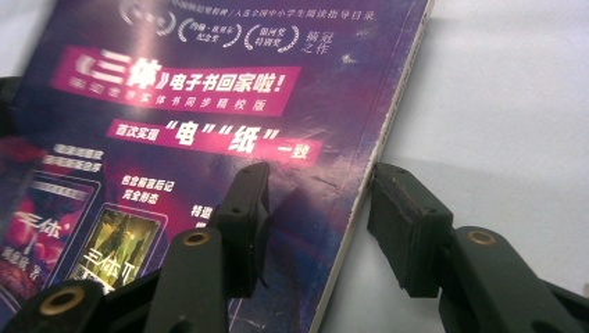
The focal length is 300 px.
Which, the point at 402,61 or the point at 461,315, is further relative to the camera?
the point at 402,61

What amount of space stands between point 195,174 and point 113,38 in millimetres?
113

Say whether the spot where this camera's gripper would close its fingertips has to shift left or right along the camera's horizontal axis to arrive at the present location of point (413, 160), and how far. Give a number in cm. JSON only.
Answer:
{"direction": "right", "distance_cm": 3.4}

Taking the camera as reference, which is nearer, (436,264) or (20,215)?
(436,264)

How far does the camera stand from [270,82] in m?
0.13

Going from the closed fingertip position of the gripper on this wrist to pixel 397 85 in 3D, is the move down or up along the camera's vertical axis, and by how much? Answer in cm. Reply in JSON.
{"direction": "up", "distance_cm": 3.6}

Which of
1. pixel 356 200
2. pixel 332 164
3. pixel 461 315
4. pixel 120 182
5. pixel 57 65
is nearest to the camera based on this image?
pixel 461 315

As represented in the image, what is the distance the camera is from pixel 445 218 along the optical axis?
66 millimetres

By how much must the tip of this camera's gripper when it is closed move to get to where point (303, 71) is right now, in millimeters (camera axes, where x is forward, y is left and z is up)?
(12, 5, 46)

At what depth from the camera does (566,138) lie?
0.09 meters

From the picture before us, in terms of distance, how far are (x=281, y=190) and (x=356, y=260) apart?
1.46 inches

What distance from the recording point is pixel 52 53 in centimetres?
18.2

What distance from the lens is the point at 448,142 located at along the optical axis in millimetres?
107

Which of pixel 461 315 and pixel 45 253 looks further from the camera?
pixel 45 253

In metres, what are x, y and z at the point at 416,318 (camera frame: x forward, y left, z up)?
(0.095, -0.038, -0.048)

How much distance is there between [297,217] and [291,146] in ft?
0.10

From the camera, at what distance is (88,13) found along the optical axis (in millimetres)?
180

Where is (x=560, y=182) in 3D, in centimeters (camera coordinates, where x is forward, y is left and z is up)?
(9.2, -8.1, -0.5)

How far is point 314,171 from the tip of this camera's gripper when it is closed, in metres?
0.005

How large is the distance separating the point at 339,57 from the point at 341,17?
0.02m

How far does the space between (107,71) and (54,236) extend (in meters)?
0.09

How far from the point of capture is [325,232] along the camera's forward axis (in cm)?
10.3

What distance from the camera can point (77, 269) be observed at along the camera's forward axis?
123 mm

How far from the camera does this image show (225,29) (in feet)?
0.46

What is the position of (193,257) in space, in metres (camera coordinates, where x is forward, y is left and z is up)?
(0.062, 0.020, -0.019)

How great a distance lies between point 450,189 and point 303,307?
0.207 ft

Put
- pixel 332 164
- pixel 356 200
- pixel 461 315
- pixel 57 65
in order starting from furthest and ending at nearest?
pixel 57 65 > pixel 332 164 > pixel 356 200 > pixel 461 315
